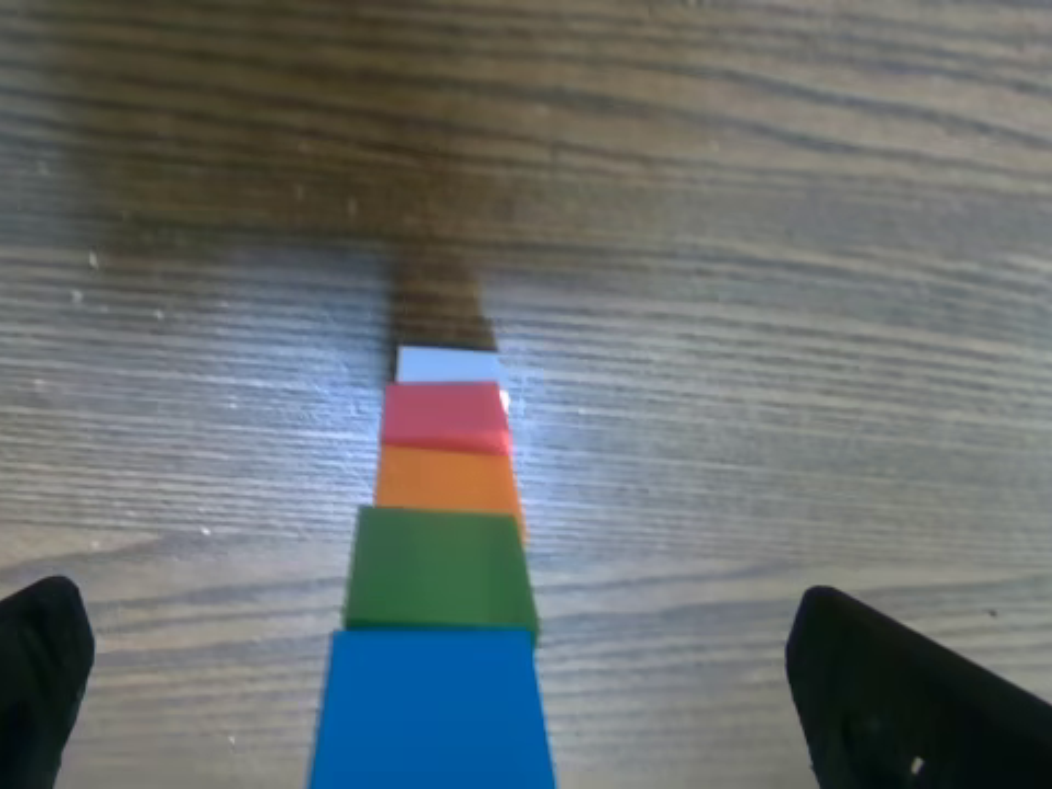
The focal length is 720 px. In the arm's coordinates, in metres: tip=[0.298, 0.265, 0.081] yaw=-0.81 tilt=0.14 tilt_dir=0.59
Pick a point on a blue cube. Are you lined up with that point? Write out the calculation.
Blue cube: pixel (437, 706)
Where the gripper would land: (437, 622)
Offset right in the picture ≈ 0.001 m
Offset up in the picture ≈ 0.004 m
Picture right, in the arm's axes = (cos(yaw), sin(yaw)) = (cos(-0.81), sin(-0.81)) = (0.689, -0.724)
Picture up, in the arm's axes = (-sin(yaw), cos(yaw)) = (0.724, 0.689)
Move = offset right * picture right + offset up * picture up = 0.001 * (0.689, -0.724) + 0.004 * (0.724, 0.689) = (0.004, 0.002) m
Target = tip + move = (0.298, 0.265) + (0.004, 0.002) = (0.302, 0.267) m
Distance to move = sqrt(0.004^2 + 0.002^2) = 0.004 m
Lined up (within 0.02 m)? 0.004 < 0.02, so yes
